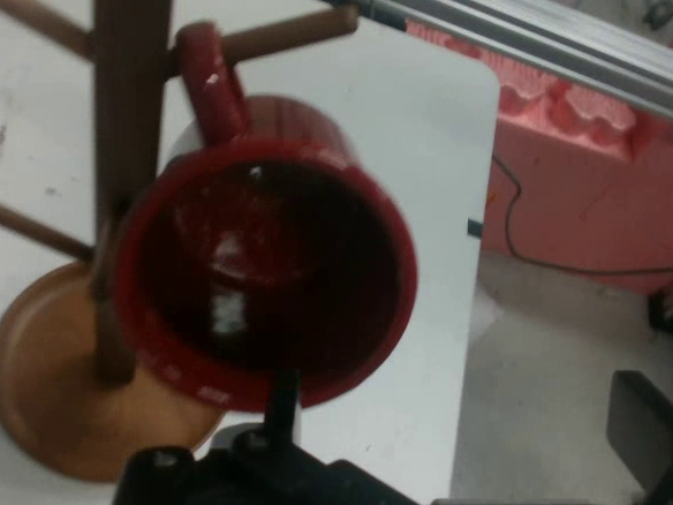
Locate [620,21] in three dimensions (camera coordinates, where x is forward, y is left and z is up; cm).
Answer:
(184.2, -74.3, 60.5)

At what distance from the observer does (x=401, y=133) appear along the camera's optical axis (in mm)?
621

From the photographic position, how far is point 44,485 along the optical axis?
398mm

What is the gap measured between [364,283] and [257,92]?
1.233 ft

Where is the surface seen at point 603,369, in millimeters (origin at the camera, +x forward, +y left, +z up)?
(1182, -450, -198)

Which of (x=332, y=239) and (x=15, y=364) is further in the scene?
(x=15, y=364)

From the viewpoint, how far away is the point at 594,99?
1.056 meters

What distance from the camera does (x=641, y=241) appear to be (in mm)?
1192

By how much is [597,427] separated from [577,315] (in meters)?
0.200

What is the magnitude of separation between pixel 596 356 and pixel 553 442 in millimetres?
189

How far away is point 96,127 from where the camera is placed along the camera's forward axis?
9.37 inches

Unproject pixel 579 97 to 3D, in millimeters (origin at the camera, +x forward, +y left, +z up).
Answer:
(1053, -363, 233)

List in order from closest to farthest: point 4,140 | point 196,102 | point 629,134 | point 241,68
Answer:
point 196,102 → point 4,140 → point 241,68 → point 629,134

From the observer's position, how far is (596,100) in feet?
3.465

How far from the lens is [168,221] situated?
0.264 meters

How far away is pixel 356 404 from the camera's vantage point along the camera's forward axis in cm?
47.3

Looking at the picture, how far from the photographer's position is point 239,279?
0.941 feet

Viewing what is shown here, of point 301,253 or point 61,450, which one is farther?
point 61,450

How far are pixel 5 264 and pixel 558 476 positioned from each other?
2.889 ft

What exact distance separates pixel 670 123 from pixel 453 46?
328 mm

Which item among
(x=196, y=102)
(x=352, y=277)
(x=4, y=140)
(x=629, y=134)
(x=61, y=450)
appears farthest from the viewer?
(x=629, y=134)

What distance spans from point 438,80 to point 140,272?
0.495 metres
